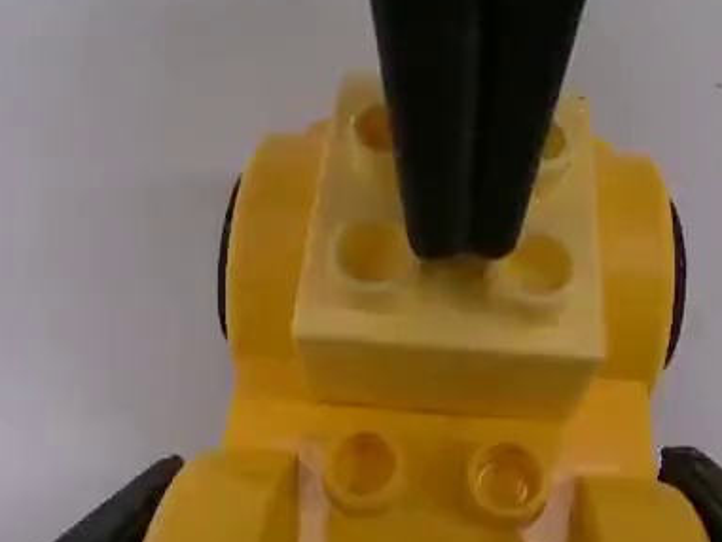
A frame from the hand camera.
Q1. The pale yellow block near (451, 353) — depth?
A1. 7.6 cm.

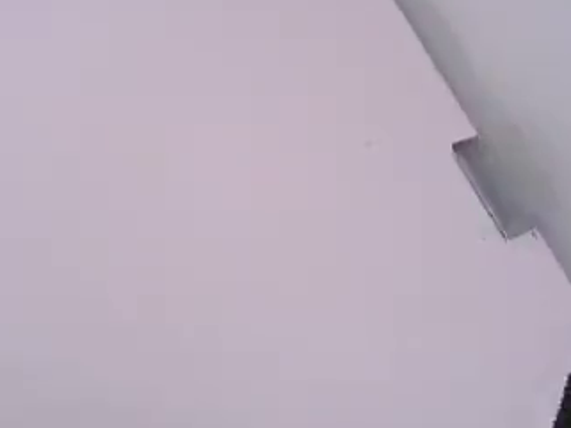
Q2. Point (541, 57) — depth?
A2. 43.0 cm.

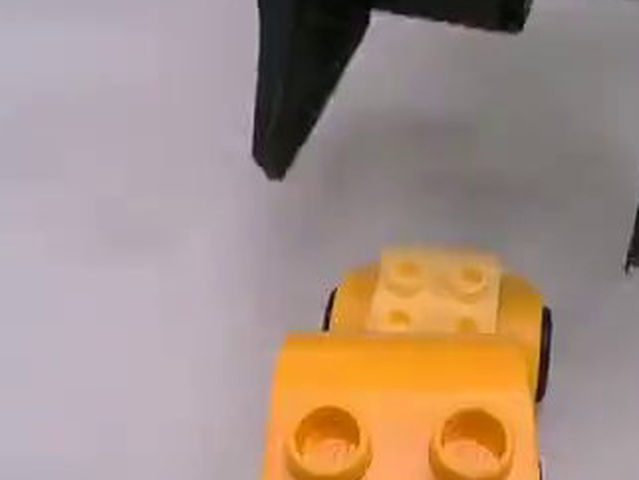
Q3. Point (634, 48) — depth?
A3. 33.1 cm.

